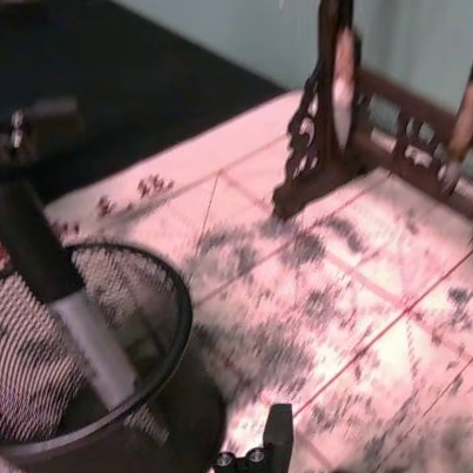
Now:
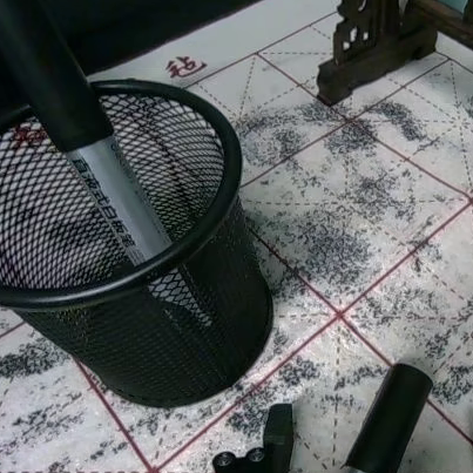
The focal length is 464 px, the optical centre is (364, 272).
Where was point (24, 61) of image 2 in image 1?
[15, 240]
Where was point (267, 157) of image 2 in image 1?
[225, 272]
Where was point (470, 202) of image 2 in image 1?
[405, 310]
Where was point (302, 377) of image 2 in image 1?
out of view
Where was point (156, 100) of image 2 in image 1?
[124, 252]
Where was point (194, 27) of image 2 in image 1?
[164, 148]
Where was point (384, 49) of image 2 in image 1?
[331, 172]
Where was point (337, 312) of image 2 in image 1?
hidden
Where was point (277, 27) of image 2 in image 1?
[239, 148]
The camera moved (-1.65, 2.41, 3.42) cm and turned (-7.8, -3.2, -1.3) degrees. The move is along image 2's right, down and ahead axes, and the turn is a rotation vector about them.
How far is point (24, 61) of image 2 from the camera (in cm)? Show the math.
Same point in image 1: (15, 240)
Lens distortion: too large to triangulate
Depth: about 13.1 cm
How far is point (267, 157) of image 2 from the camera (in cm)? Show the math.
Same point in image 1: (225, 272)
Lens distortion: small
Without the rotation = (225, 272) rotated by (7.8, 3.2, 1.3) degrees = (252, 206)
Shift in y = 206 - 157 = 49 px
Pixels from centre = 206 - 272 = -66 px
Depth = (focal length * move down - pixels from centre * move ahead) / shift = (464 * 2.41 - (-66) * 3.42) / 49 = (1118.24 - (-225.72)) / 49 = 1343.96 / 49 = 27.4 cm
